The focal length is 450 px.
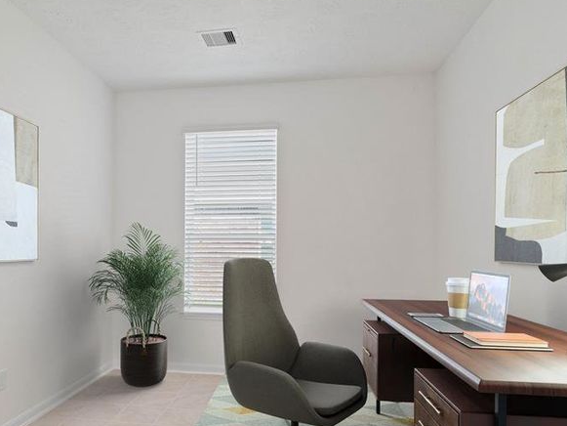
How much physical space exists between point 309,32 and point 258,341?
6.97 feet

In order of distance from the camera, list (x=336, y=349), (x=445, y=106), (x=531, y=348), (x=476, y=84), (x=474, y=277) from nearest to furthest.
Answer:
(x=531, y=348) → (x=474, y=277) → (x=336, y=349) → (x=476, y=84) → (x=445, y=106)

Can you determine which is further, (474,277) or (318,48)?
(318,48)

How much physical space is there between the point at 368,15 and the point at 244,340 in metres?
2.20

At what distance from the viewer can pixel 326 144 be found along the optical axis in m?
4.17

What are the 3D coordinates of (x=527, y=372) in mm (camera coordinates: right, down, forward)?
(688, 458, 1353)

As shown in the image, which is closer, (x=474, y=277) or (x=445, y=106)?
(x=474, y=277)

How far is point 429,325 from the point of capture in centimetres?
209

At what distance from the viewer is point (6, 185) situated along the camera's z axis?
2.59 meters

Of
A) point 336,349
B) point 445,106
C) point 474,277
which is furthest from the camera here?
point 445,106

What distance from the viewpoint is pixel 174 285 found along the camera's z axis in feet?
13.3

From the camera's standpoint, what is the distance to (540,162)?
2306 mm

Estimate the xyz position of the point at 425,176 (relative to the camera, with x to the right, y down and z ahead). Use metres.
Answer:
(1.21, -0.31, 4.10)

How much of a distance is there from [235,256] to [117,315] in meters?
1.27

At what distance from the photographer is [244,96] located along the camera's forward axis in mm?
4228

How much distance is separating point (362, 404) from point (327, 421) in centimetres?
31

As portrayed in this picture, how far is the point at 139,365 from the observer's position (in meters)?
3.48

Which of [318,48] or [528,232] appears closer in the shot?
[528,232]

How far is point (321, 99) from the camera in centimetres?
419

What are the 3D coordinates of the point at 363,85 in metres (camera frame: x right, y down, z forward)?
(0.68, -1.12, 4.17)

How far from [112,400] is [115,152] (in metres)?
2.28

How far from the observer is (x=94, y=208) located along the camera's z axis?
385 cm

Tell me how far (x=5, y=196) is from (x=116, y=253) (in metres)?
1.20
